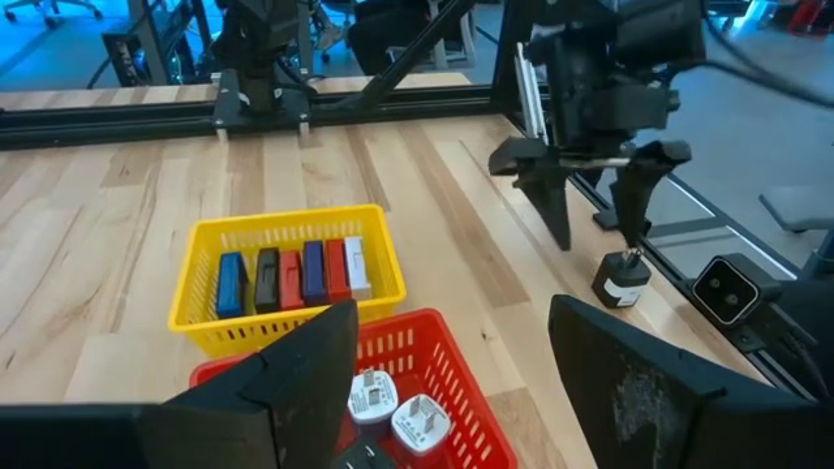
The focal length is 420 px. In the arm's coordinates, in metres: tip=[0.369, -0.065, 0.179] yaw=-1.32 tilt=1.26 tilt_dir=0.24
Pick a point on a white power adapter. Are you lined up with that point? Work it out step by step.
White power adapter: at (421, 422)
Going straight down, the gripper lands: below the image
Offset right in the image ≈ -0.004 m
Offset up in the image ≈ 0.054 m
Image right, in the arm's axes = (cos(yaw), sin(yaw)) = (cos(-1.32), sin(-1.32)) = (0.248, -0.969)
Image up, in the arm's axes = (-sin(yaw), cos(yaw)) = (0.969, 0.248)
Move = offset right × image right + offset up × image up = -0.004 × (0.248, -0.969) + 0.054 × (0.969, 0.248) = (0.051, 0.017) m
New position = tip + move = (0.369, -0.065) + (0.051, 0.017) = (0.420, -0.048) m
Distance to move = √(0.051² + 0.017²) = 0.054 m
Lined up (within 0.02 m)? 0.054 ≥ 0.02, so no
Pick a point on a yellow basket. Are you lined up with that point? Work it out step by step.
Yellow basket: at (224, 338)
Going straight down, the gripper lands: below the image
Offset right in the image ≈ -0.133 m
Offset up in the image ≈ 0.104 m
Image right, in the arm's axes = (cos(yaw), sin(yaw)) = (cos(-1.32), sin(-1.32)) = (0.248, -0.969)
Image up, in the arm's axes = (-sin(yaw), cos(yaw)) = (0.969, 0.248)
Move = offset right × image right + offset up × image up = -0.133 × (0.248, -0.969) + 0.104 × (0.969, 0.248) = (0.068, 0.155) m
New position = tip + move = (0.369, -0.065) + (0.068, 0.155) = (0.437, 0.090) m
Distance to move = √(0.068² + 0.155²) = 0.169 m
Lined up (within 0.02 m)? 0.169 ≥ 0.02, so no
